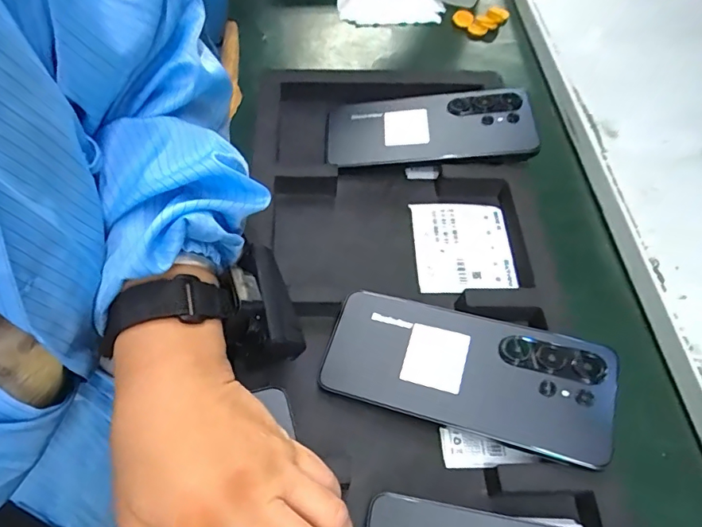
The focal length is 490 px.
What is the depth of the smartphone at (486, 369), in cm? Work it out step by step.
Edge pixels: (330, 337), (615, 412)
Physical size across the view ≈ 18.3 cm
Size in pixels = √((615 - 330)² + (412 - 337)²) = 295 px
Distance from the camera = focal length · physical size / size in pixels = 490 · 18.3 / 295 = 30.4 cm
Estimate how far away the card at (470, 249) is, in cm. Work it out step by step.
Edge pixels: (414, 250), (511, 250)
Physical size across the view ≈ 7.5 cm
Size in pixels = 511 - 414 = 97 px
Distance from the camera = focal length · physical size / size in pixels = 490 · 7.5 / 97 = 37.9 cm
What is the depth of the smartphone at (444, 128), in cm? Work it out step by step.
Edge pixels: (327, 135), (535, 121)
Physical size across the view ≈ 17.4 cm
Size in pixels = √((535 - 327)² + (135 - 121)²) = 208 px
Distance from the camera = focal length · physical size / size in pixels = 490 · 17.4 / 208 = 41.0 cm
